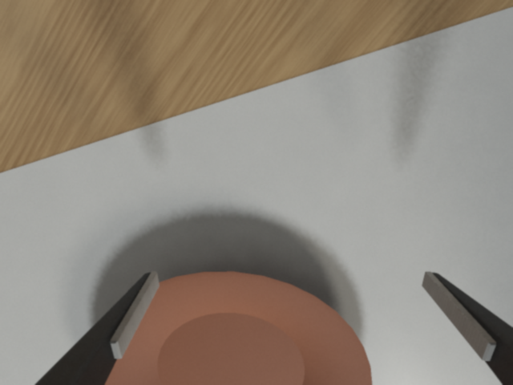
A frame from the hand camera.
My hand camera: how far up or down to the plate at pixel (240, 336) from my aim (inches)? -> down by 2.2 inches
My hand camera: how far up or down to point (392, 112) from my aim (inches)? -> up by 2.3 inches
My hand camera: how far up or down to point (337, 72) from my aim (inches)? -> up by 2.9 inches
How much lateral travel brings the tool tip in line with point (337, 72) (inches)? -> right by 0.8 inches
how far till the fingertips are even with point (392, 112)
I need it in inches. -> about 1.3 inches
